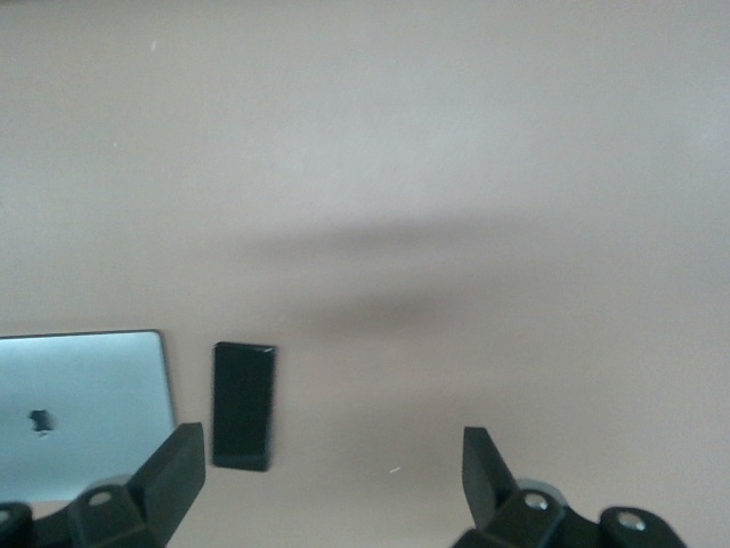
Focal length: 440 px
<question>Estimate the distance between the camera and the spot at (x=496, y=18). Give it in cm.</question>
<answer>45.1 cm</answer>
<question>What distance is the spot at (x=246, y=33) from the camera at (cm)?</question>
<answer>45.9 cm</answer>
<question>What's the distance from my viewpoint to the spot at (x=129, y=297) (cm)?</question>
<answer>51.2 cm</answer>
